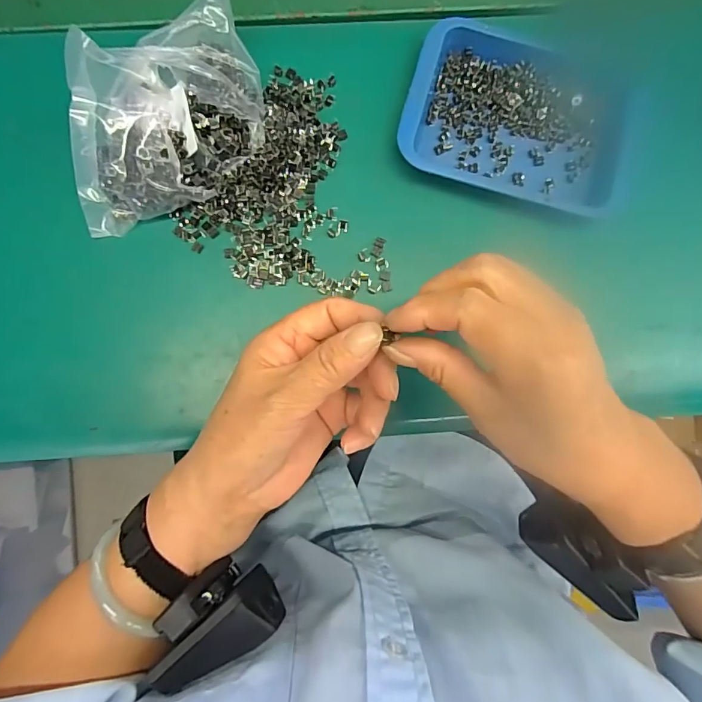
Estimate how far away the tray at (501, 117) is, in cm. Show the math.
Edges: (409, 86), (628, 151)
Actual span: about 15.9 cm
Span in the image = sqrt((628 - 409)^2 + (151 - 86)^2) = 228 px
Focal length: about 460 px
Depth = focal length * actual span / span in the image = 460 * 15.9 / 228 = 32.1 cm
